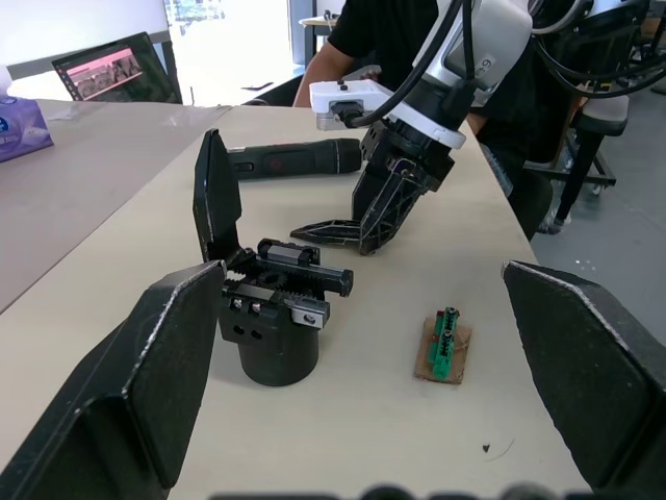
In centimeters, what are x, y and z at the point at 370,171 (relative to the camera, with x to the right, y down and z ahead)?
(2.9, -6.1, 32.5)

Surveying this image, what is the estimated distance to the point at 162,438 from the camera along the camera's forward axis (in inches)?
2.59

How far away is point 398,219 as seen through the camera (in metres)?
0.320

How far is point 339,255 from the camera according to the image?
0.338 m

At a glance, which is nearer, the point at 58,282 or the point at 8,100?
the point at 58,282

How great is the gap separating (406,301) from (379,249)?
6.7 centimetres

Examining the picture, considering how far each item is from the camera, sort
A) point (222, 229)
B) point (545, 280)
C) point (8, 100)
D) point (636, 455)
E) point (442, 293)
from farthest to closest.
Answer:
point (8, 100)
point (442, 293)
point (222, 229)
point (545, 280)
point (636, 455)

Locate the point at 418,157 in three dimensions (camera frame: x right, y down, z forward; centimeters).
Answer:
(6.3, -6.6, 30.1)

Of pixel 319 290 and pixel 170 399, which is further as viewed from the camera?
pixel 319 290

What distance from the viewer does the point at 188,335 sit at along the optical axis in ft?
0.253

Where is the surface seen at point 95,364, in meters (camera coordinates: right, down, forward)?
(-0.037, 0.018, 0.061)

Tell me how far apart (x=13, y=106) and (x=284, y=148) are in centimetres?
35.5

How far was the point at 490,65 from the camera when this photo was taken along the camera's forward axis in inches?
10.91

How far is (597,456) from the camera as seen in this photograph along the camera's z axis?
68 millimetres

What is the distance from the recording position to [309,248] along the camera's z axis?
8.99 inches

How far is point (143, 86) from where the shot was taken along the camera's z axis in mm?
1018

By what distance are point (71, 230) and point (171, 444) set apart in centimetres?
39.4

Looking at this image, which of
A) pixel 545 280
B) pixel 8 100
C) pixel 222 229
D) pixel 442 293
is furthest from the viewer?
pixel 8 100

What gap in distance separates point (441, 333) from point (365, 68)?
875 millimetres

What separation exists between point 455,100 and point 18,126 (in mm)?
530

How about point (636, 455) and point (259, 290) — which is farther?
point (259, 290)

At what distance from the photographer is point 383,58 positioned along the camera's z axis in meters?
0.927

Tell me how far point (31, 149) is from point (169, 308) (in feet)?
1.965
